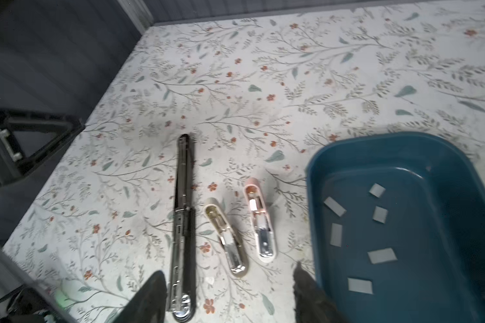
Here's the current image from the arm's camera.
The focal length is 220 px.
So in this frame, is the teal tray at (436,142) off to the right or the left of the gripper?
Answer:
right
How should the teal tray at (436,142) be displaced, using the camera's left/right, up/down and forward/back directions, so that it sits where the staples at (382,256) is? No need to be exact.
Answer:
left by 0.05m, down by 0.13m, forward by 0.02m
